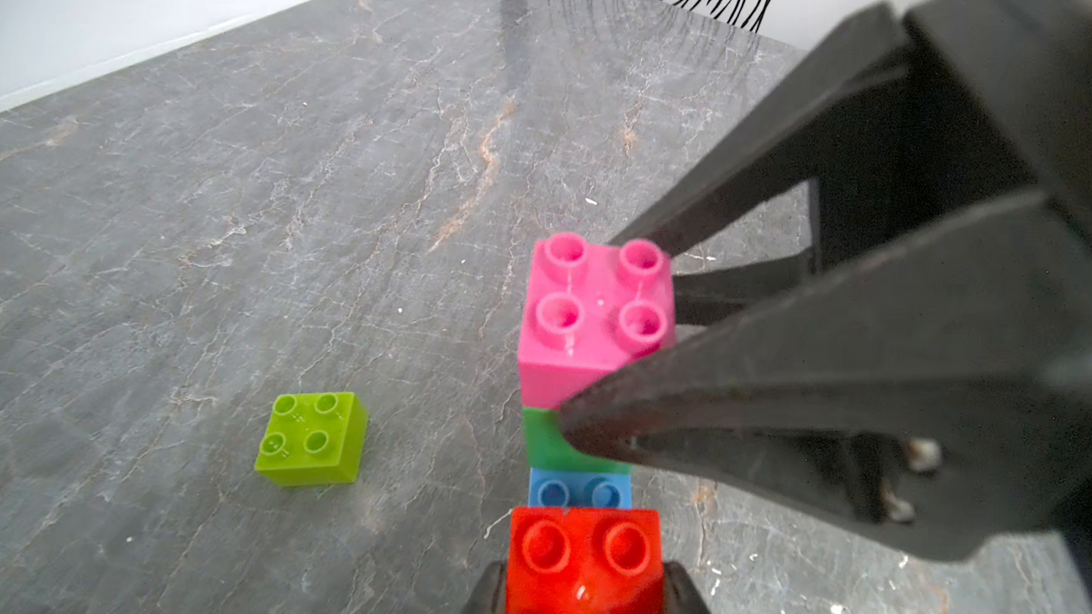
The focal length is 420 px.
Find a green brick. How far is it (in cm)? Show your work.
Location: (309, 451)
Edges: (310, 394), (312, 484)
Apparent size = sqrt((312 - 310)^2 + (484 - 394)^2) = 90 px
Real size ≈ 3.6 cm
Distance = focal length * real size / apparent size = 420 * 3.6 / 90 = 16.8 cm
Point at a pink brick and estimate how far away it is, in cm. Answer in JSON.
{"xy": [597, 300], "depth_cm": 8.9}
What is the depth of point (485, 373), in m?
0.21
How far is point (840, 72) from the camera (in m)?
0.07
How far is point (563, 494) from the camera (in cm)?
11.4
